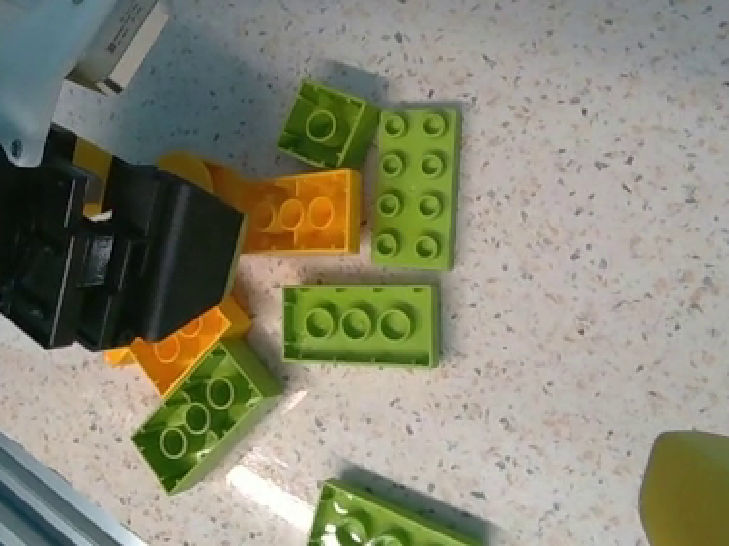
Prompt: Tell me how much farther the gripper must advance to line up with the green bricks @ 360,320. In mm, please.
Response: 183 millimetres

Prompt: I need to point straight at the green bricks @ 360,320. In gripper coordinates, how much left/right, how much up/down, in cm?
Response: right: 4.1 centimetres, down: 11.0 centimetres

